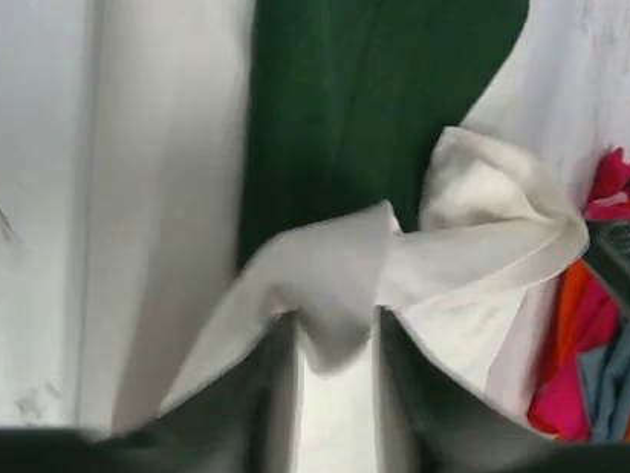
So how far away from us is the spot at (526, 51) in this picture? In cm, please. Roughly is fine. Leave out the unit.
37
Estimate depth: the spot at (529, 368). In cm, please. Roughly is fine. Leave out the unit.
54
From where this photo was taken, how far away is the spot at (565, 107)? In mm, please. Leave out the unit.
439
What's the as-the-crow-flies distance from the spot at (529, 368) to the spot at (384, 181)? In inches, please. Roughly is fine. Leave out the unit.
14
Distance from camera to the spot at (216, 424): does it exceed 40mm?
Yes.
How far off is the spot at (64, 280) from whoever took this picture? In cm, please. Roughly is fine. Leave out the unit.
18
